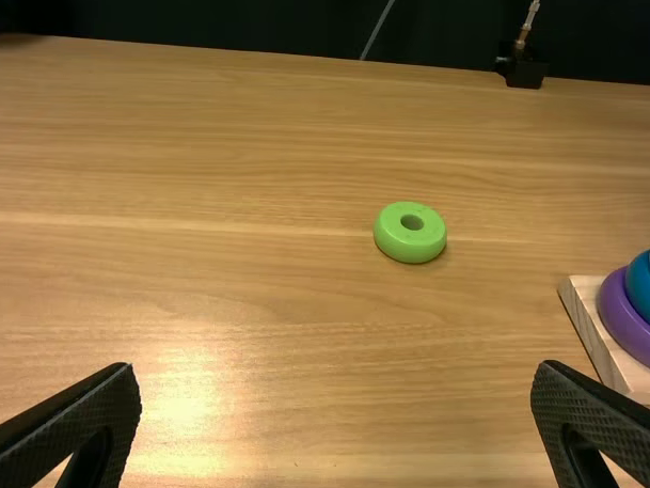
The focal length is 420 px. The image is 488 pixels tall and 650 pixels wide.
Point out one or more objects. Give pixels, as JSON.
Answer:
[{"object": "purple ring", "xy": [628, 328]}]

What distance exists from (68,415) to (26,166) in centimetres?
35.5

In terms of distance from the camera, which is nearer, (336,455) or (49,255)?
(336,455)

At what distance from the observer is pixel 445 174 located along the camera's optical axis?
0.381 meters

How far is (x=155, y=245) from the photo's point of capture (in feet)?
0.949

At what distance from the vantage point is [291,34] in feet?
1.851

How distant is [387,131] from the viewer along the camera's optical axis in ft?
1.408

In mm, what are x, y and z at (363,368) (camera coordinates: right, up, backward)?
(21, -70, -233)

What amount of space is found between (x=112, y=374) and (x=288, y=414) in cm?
15.0

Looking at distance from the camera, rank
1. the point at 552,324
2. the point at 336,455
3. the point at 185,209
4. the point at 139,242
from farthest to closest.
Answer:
the point at 185,209 > the point at 139,242 > the point at 552,324 > the point at 336,455

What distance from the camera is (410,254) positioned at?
11.27 inches

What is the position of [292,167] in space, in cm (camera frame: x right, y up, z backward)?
(-2.8, 6.8, -37.0)

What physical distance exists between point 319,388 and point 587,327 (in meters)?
0.168

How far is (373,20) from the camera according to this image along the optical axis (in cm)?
56.3

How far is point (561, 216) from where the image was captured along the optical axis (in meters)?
0.350

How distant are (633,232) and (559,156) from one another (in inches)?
4.53

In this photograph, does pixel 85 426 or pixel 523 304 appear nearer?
pixel 85 426

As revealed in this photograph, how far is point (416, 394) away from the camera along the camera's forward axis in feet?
0.734
